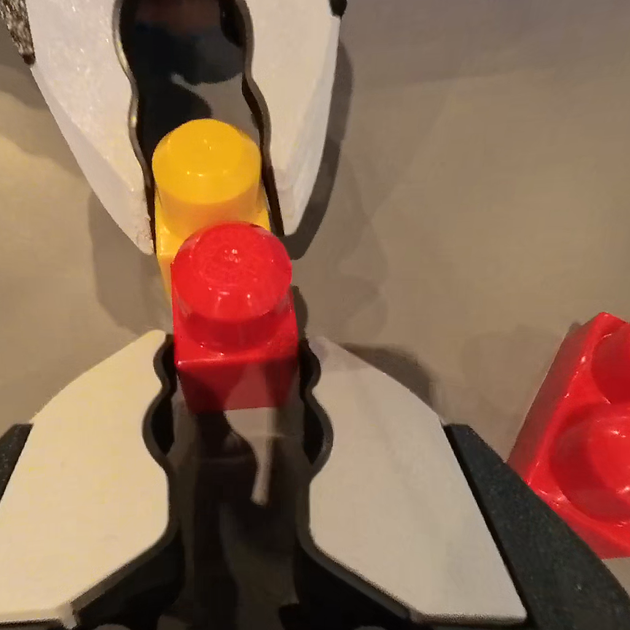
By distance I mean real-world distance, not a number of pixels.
how far point (463, 73) from point (598, 462)
Answer in a sentence.

Measured point to point, point (463, 73) and point (598, 462) are 179 millimeters apart.

I want to know how far point (234, 606) is from the camera. Answer in a sentence.

The camera sees point (234, 606) at a depth of 123 millimeters.

What's the depth of point (247, 358) in this frame? Answer in a sentence.

Point (247, 358) appears at a camera distance of 114 millimeters.

camera to point (232, 590) distance pls
Answer in a sentence.

The photo places point (232, 590) at a depth of 125 millimeters.

What depth would a depth sensor at the camera report for point (46, 433)? Answer in a sentence.

The estimated depth of point (46, 433) from the camera is 82 millimeters.

Distance of point (598, 462) from the lens? Answer in a sentence.

Seen from the camera, point (598, 462) lies at a depth of 122 millimeters.

Find the depth of point (376, 188). Answer in a sentence.

The camera is separated from point (376, 188) by 202 millimeters.

Give the depth of point (463, 73) relative to the camera. Answer in a sentence.

Point (463, 73) sits 239 millimeters from the camera.

